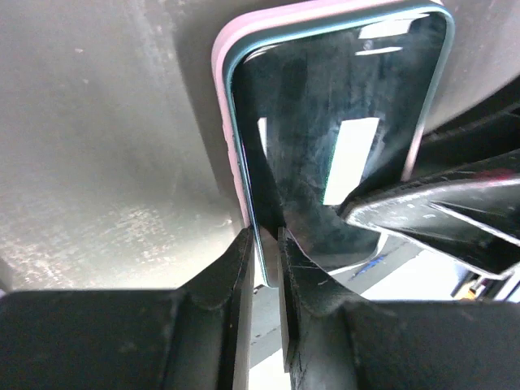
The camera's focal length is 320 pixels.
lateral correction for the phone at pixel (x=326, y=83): Right.
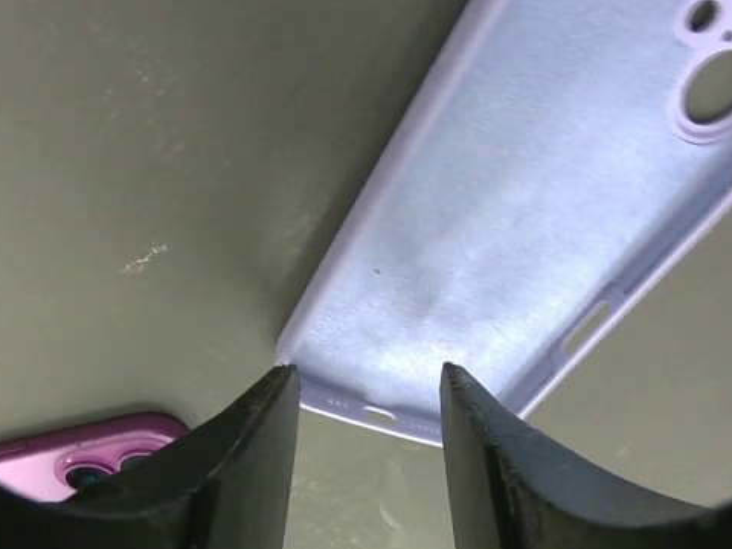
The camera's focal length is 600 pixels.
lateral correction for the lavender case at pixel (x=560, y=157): Right.
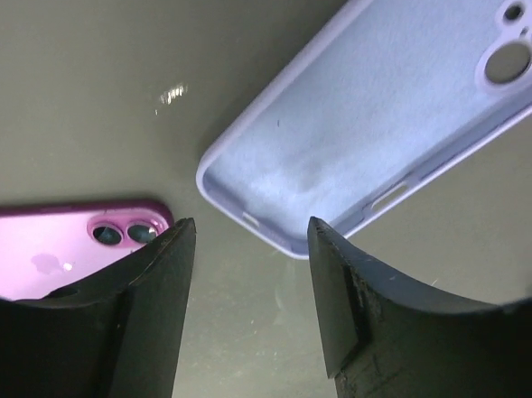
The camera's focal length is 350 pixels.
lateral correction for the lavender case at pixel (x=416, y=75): Right.
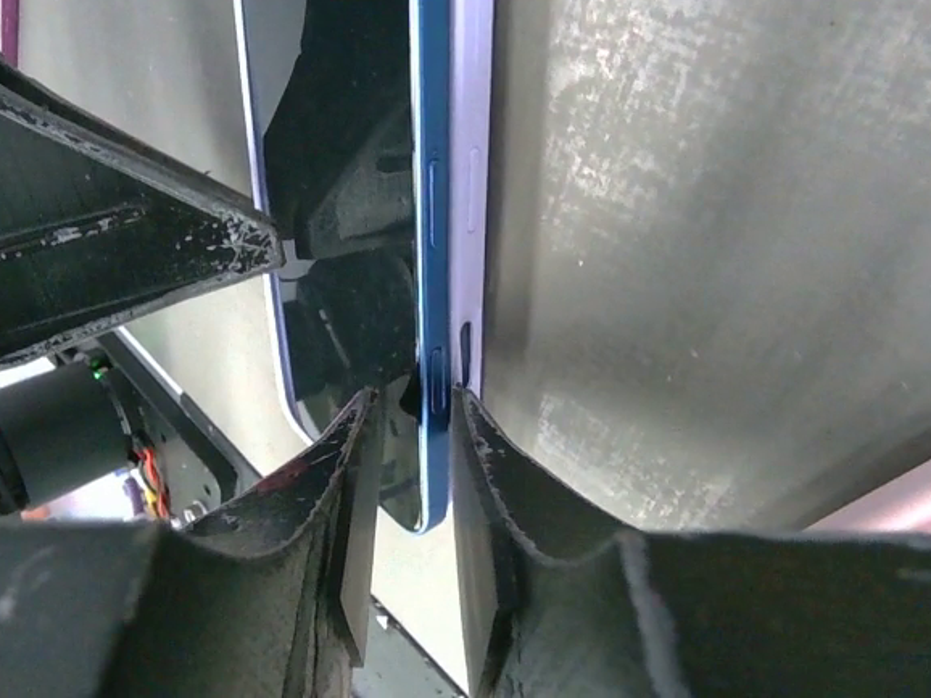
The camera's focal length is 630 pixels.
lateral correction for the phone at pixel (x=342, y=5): Left.
